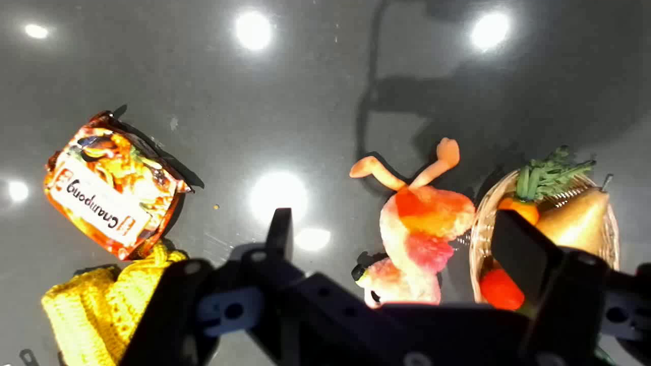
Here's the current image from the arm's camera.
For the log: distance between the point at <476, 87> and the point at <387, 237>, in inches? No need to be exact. ~8 inches
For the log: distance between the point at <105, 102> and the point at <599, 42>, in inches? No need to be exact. ~24 inches
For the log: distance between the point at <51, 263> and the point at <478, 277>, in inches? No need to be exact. ~22 inches
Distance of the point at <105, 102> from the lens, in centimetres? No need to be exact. ~48 centimetres
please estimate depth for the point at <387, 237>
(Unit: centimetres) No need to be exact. ~44 centimetres
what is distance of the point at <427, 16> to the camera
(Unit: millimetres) ~446 millimetres
